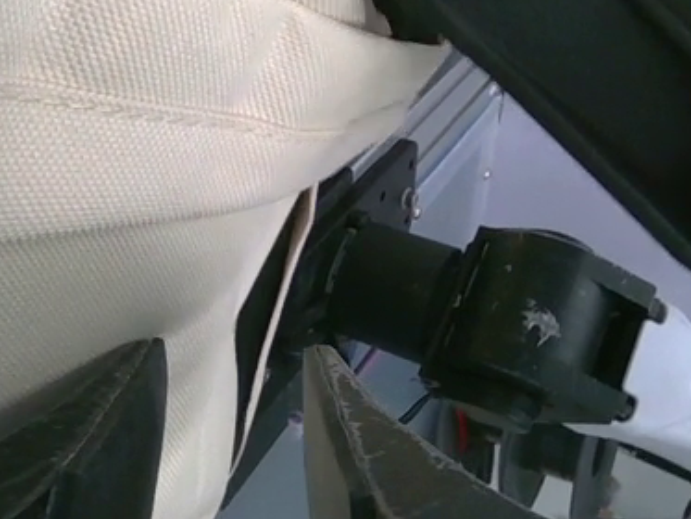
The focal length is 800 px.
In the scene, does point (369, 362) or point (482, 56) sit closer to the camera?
point (482, 56)

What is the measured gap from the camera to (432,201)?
0.578 metres

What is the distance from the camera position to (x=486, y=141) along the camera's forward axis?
666 mm

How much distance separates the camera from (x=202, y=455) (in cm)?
19.8

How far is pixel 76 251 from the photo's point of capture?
0.115 m

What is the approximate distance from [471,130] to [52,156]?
542 millimetres

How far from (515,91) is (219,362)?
9.6 cm

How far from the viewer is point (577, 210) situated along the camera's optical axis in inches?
27.21

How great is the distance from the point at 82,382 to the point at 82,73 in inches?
2.19

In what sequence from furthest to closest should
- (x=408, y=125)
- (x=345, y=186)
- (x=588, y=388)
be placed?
(x=408, y=125) > (x=345, y=186) > (x=588, y=388)

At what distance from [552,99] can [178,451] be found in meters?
0.110

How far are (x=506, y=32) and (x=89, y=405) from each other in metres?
0.085

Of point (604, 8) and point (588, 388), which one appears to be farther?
point (588, 388)

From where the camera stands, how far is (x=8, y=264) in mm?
104

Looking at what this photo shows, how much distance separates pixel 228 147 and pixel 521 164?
0.592 metres

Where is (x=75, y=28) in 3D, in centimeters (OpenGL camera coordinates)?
(-3.2, 2.7, -9.1)

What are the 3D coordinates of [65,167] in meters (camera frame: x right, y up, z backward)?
(-0.036, 0.012, -0.100)

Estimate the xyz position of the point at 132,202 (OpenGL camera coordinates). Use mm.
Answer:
(-32, 8, -116)

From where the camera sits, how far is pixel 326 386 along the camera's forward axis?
12.2 centimetres

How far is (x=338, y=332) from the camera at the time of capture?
0.417 m

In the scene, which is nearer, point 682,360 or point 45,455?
point 45,455

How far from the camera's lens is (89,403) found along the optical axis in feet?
0.358

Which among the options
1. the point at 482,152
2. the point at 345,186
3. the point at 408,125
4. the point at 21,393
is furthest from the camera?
the point at 482,152
